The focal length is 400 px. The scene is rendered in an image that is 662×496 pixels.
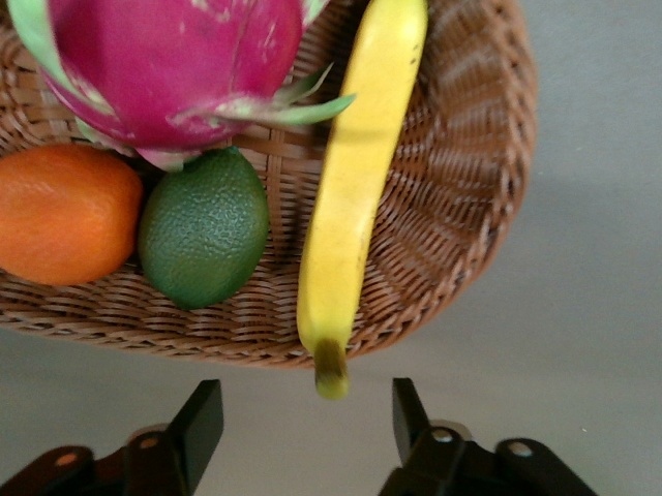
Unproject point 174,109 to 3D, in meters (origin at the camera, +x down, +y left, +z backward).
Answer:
(-0.053, 0.060, -0.149)

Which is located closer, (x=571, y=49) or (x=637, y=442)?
(x=571, y=49)

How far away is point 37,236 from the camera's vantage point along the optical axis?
180 millimetres

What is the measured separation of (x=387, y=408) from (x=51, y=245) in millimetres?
260

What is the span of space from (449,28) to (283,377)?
25.5 cm

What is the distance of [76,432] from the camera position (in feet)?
1.02

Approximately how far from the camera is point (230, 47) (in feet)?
0.46

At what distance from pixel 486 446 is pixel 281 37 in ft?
1.15

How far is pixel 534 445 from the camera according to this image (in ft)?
0.33

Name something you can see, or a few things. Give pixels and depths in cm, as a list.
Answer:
- dragon fruit (176,61): 13.6 cm
- banana (363,176): 19.9 cm
- basket (472,197): 21.3 cm
- green fruit (204,226): 19.7 cm

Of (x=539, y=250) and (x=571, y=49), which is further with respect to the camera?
(x=539, y=250)

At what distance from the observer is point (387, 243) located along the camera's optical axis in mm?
246

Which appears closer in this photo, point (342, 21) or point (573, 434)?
point (342, 21)

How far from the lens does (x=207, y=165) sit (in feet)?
0.65

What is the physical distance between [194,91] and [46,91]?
13.4cm

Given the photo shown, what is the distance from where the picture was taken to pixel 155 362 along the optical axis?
0.973ft

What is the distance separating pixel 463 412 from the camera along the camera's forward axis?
0.33 meters

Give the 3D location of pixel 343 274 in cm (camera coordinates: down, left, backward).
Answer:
(1.3, -0.5, -20.5)
